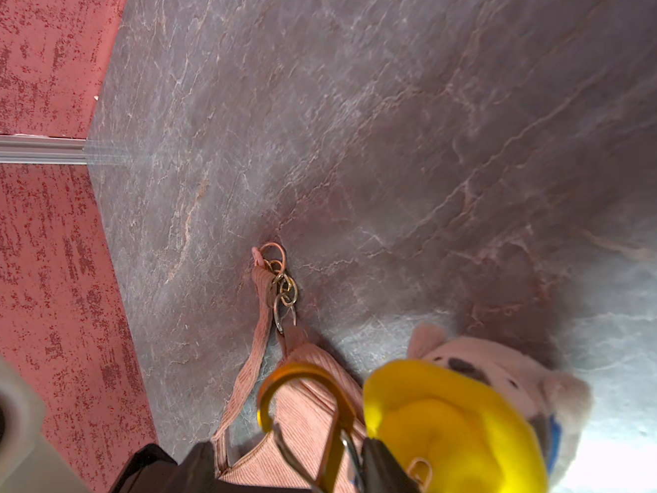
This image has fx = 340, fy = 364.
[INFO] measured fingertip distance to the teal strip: not in view
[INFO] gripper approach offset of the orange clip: 113 mm
